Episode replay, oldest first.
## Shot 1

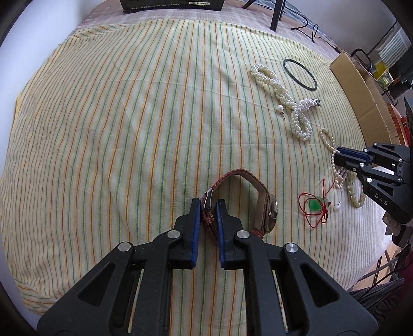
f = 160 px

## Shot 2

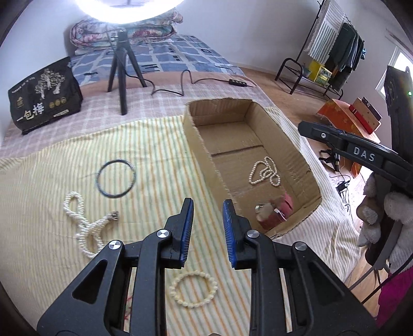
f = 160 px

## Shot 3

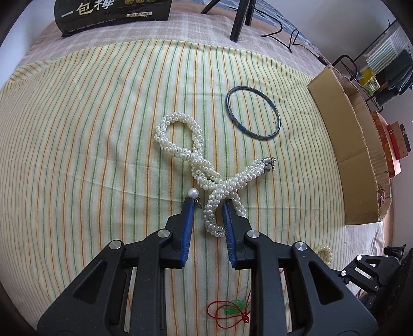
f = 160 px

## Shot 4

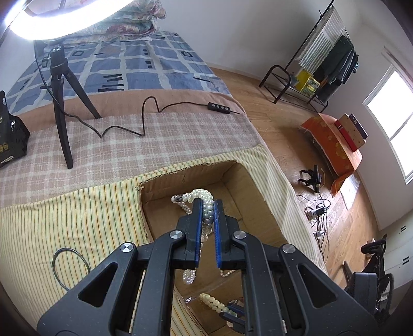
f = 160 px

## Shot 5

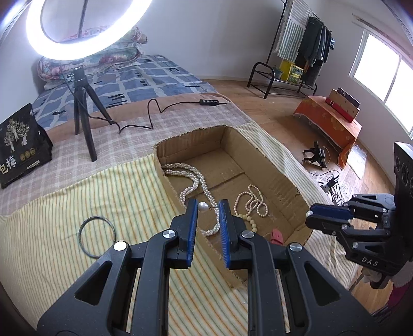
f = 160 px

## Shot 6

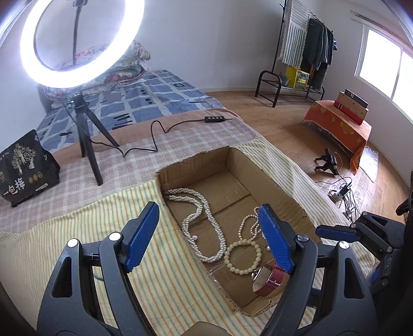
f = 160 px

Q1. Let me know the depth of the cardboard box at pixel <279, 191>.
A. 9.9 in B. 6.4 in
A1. A.

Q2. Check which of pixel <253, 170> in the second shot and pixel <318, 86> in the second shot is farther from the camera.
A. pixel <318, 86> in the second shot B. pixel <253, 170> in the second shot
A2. A.

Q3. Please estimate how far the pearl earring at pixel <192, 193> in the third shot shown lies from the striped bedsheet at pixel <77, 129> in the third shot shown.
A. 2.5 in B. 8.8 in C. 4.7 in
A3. C.

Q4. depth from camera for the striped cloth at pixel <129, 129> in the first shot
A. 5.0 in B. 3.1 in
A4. A.

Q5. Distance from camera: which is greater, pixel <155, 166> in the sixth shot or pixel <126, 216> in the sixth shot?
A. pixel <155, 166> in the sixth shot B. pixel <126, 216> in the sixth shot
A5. A.

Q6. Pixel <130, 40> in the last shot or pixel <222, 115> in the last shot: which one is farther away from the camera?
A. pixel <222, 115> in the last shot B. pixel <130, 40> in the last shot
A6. A.

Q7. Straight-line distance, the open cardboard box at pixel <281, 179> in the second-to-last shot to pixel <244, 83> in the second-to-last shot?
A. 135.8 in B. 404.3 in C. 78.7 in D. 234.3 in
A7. C.

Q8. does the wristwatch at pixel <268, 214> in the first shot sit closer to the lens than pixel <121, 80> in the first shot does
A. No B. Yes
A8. B.

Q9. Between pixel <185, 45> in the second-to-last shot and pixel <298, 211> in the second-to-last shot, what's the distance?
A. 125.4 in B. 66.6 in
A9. B.

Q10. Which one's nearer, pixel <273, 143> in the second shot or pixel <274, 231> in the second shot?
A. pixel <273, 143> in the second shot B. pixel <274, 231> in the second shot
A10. B.

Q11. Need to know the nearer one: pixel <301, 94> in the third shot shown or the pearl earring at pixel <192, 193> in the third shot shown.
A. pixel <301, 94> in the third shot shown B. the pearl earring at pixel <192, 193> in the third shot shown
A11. B.

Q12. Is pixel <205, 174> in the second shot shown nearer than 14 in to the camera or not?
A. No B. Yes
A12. B.

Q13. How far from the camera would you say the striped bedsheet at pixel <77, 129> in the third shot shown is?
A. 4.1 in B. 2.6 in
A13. A.

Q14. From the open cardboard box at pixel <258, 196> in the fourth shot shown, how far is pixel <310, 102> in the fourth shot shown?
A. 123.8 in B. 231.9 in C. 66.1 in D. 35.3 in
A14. A.

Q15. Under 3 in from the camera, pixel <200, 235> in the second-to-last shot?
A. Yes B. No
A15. B.

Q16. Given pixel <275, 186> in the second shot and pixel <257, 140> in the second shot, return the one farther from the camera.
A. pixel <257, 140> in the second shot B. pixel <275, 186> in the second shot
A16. A.

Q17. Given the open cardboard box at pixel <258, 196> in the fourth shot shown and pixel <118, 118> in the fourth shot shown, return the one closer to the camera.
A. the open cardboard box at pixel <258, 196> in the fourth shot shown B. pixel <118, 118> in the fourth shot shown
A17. A.

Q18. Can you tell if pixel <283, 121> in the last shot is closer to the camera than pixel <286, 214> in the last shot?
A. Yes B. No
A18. B.

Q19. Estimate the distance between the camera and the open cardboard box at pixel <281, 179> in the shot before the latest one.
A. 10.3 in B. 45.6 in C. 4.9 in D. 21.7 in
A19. A.

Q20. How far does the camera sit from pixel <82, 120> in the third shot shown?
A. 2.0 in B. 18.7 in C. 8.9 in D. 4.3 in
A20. D.

